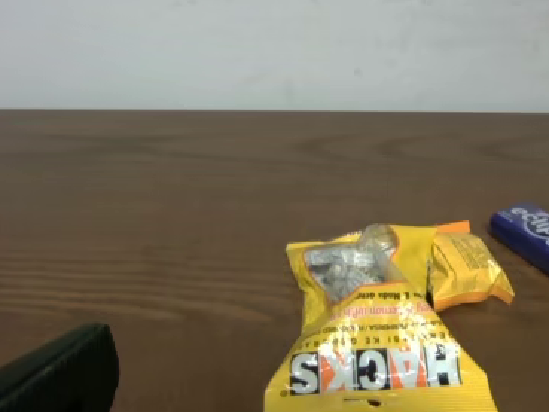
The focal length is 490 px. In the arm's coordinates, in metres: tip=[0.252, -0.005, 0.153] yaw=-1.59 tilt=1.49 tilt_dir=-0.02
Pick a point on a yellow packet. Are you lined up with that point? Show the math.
Yellow packet: pixel (467, 275)
Going straight down, the gripper lands: below the image
Error right in the image ≈ 0.090 m
Error up in the image ≈ 0.176 m
Image right, in the arm's axes = (cos(yaw), sin(yaw)) = (cos(-1.59), sin(-1.59)) = (-0.019, -1.000)
Image up, in the arm's axes = (-sin(yaw), cos(yaw)) = (1.000, -0.019)
Move = error right × image right + error up × image up = 0.090 × (-0.019, -1.000) + 0.176 × (1.000, -0.019) = (0.174, -0.093) m
Goal = tip + move = (0.252, -0.005) + (0.174, -0.093) = (0.426, -0.098) m
Distance to move = √(0.174² + (-0.093)²) = 0.197 m
Lined up (within 0.02 m)? 0.197 ≥ 0.02, so no
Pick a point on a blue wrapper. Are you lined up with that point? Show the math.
Blue wrapper: pixel (533, 232)
Going straight down, the gripper lands: below the image
Error right in the image ≈ 0.150 m
Error up in the image ≈ 0.224 m
Image right, in the arm's axes = (cos(yaw), sin(yaw)) = (cos(-1.59), sin(-1.59)) = (-0.019, -1.000)
Image up, in the arm's axes = (-sin(yaw), cos(yaw)) = (1.000, -0.019)
Move = error right × image right + error up × image up = 0.150 × (-0.019, -1.000) + 0.224 × (1.000, -0.019) = (0.221, -0.154) m
Goal = tip + move = (0.252, -0.005) + (0.221, -0.154) = (0.473, -0.159) m
Distance to move = √(0.221² + (-0.154)²) = 0.269 m
Lined up (within 0.02 m)? 0.269 ≥ 0.02, so no
